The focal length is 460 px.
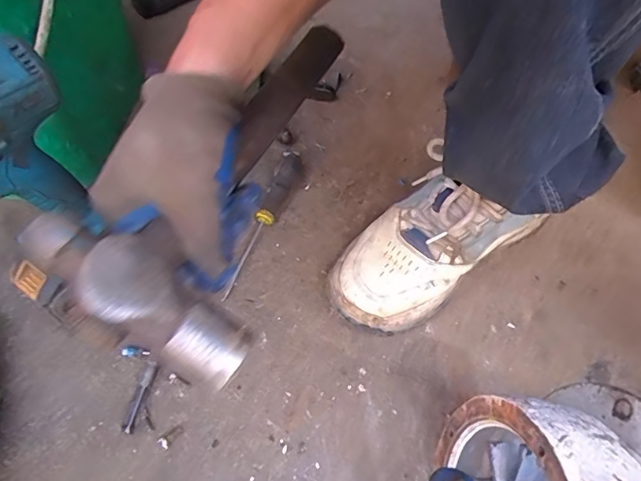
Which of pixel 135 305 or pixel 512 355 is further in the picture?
pixel 512 355

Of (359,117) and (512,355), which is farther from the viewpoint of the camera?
(359,117)

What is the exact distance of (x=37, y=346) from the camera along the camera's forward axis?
0.441 meters

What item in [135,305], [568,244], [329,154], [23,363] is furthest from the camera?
[329,154]

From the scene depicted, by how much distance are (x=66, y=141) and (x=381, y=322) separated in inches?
14.99

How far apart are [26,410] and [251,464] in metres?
0.208

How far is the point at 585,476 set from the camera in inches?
8.86

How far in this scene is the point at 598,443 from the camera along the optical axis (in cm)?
24.4

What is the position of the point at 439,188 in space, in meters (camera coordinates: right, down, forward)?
(0.112, -0.049, 0.431)

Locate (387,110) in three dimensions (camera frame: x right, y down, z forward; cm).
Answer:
(9.3, -18.0, 63.3)

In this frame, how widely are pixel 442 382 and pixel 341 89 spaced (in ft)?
1.366

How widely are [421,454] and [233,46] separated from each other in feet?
1.127

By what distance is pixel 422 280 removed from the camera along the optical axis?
41.2 cm

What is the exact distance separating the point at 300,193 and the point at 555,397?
0.330m

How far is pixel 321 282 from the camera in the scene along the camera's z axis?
475 mm

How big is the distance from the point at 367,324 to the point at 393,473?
122 millimetres

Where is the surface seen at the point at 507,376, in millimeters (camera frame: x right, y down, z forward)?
(170, 124, 417)

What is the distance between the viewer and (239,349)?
0.789 feet

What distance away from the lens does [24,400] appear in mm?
412

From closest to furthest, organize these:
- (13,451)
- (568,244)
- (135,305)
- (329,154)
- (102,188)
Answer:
(135,305), (102,188), (13,451), (568,244), (329,154)

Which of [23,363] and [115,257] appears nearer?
[115,257]

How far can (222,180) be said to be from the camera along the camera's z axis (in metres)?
0.260

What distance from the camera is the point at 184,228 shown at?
0.833 ft
